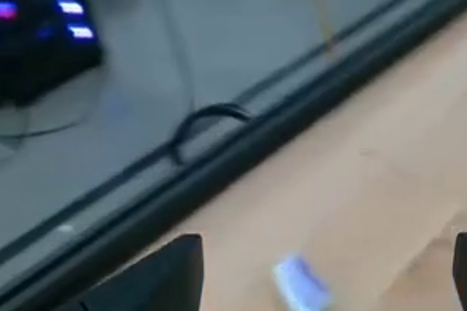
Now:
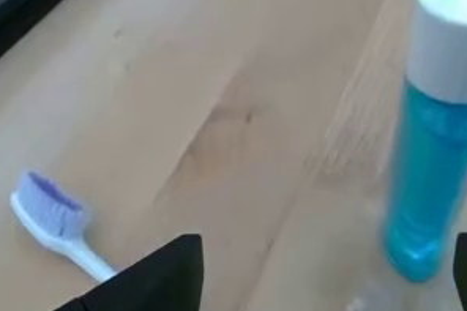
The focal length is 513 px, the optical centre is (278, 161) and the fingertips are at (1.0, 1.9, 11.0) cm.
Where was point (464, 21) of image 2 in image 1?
out of view
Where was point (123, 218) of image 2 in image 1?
[354, 307]
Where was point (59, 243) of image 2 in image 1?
out of view
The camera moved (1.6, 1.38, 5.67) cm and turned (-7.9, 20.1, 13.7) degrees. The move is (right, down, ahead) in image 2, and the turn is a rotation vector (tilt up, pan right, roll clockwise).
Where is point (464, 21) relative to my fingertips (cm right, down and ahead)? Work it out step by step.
Same point in image 1: out of view, so can't triangulate
Depth ≈ 9.4 cm
Right of the camera = (x - centre x) * depth / focal length = (464 - 278) * 9.4 / 513 = 3.4 cm
Down from the camera = (y - centre y) * depth / focal length = (21 - 161) * 9.4 / 513 = -2.6 cm
Offset = (right, down, depth) - fingertips = (3.4, -2.6, 9.4) - (1.0, 1.9, 11.0) = (2.4, -4.5, -1.6) cm
Is that point where the fingertips would close? no
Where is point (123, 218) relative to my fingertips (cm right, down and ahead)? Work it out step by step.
Same point in image 1: (354, 307)
Lens distortion: small
Corrected for the turn = (354, 307) rotated by (7.9, -20.1, -13.7) degrees = (197, 233)
Disparity in x = 197 - 123 = 74 px
Pixels from centre = 197 - 278 = -81 px
Depth = (focal length * move right - pixels from centre * move ahead) / disparity = (513 * 1.6 - (-81) * 5.67) / 74 = (820.8 - (-459.27)) / 74 = 1280.07 / 74 = 17.3 cm
Right of the camera = (x - centre x) * depth / focal length = (123 - 278) * 17.3 / 513 = -5.2 cm
Down from the camera = (y - centre y) * depth / focal length = (218 - 161) * 17.3 / 513 = 1.9 cm
Offset = (right, down, depth) - fingertips = (-5.2, 1.9, 17.3) - (1.0, 1.9, 11.0) = (-6.2, 0.0, 6.3) cm
Is that point where the fingertips would close? no
